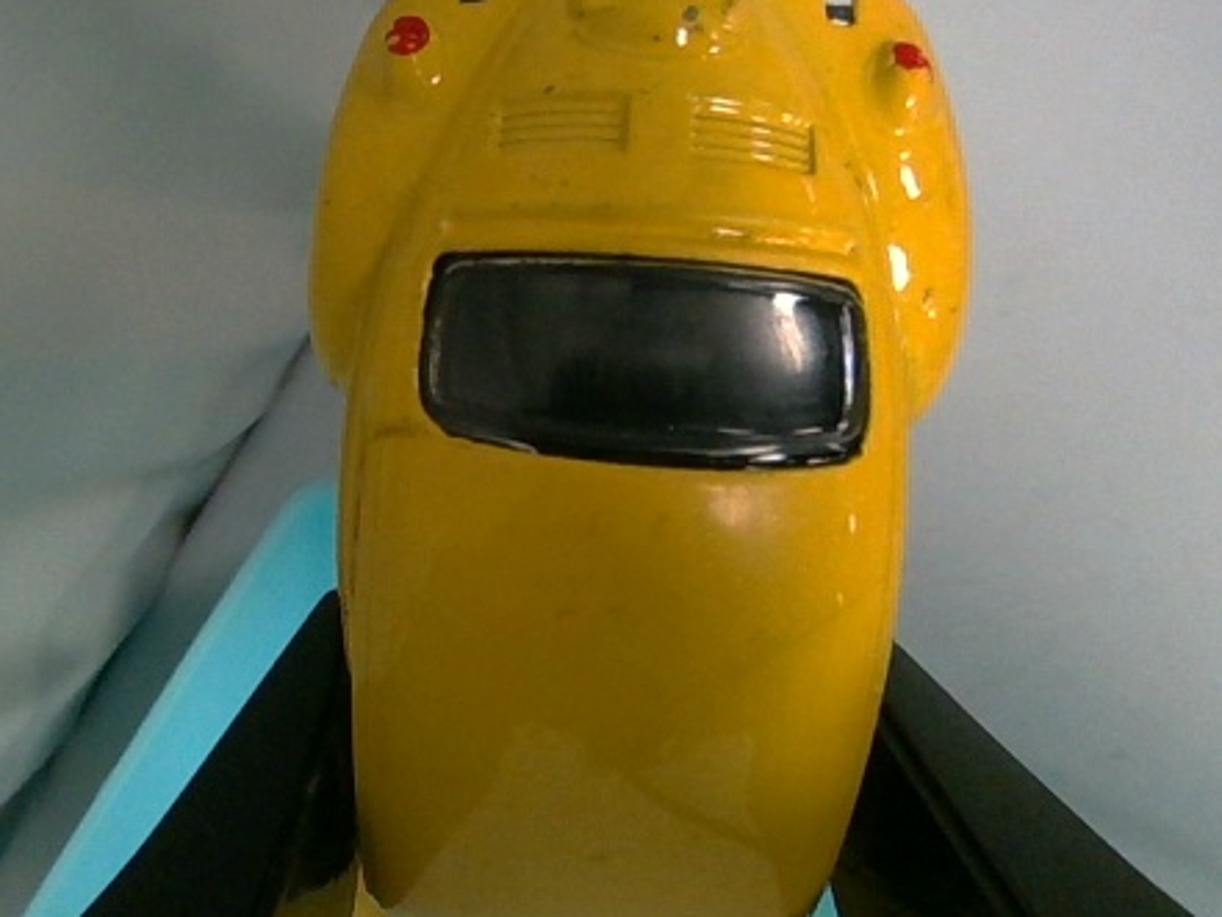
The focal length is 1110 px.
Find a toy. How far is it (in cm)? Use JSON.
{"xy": [641, 519], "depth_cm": 6.6}
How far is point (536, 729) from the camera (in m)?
0.069
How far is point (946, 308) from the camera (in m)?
0.077
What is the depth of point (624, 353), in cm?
6.7
